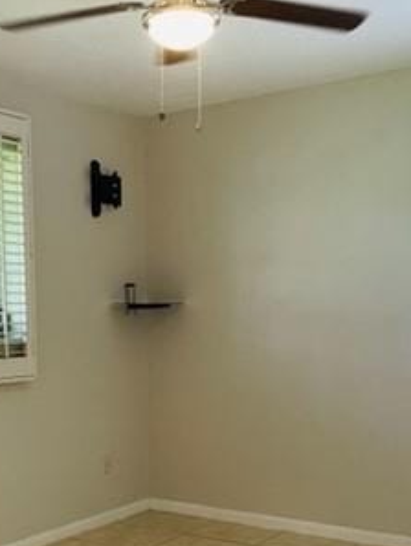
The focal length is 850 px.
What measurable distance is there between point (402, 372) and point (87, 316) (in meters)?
1.73

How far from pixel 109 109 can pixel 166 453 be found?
6.83 ft

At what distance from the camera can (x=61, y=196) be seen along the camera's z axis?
15.3ft

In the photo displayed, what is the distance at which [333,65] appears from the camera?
4357mm

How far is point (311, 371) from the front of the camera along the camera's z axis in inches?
184

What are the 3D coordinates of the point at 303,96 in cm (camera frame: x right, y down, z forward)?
(51, -92, 475)

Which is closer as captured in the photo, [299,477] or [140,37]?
[140,37]

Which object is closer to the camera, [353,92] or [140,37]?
[140,37]

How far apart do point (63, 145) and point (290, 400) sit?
6.14 ft

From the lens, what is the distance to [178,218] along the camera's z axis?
5.17m

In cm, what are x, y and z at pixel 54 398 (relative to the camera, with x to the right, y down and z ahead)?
(-82, 68, 453)

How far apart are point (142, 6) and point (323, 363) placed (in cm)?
250

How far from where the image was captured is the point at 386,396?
4.44m

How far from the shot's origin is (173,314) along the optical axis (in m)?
5.17

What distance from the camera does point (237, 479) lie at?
490cm

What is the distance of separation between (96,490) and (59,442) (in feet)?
1.51

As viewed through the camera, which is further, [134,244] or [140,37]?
[134,244]

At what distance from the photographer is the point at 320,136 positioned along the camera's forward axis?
4701 millimetres

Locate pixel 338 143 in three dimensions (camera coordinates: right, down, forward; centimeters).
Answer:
(68, -66, 464)

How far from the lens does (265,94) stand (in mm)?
4851

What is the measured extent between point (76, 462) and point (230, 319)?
1214 millimetres
